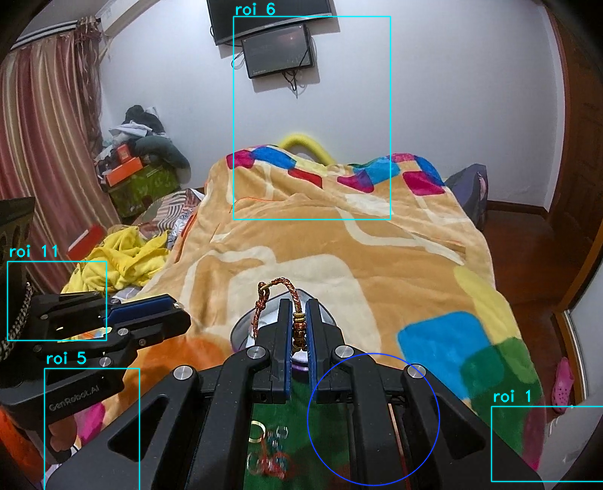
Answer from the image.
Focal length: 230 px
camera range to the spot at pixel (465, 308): 0.205 meters
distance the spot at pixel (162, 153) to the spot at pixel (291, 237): 1.585 meters
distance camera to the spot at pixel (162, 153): 1.408 meters
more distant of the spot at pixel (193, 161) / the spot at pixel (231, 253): The spot at pixel (193, 161)
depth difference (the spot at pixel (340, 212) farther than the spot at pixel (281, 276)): 0.062 meters
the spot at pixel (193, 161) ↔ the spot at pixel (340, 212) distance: 1.621 meters
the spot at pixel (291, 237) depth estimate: 0.342 meters
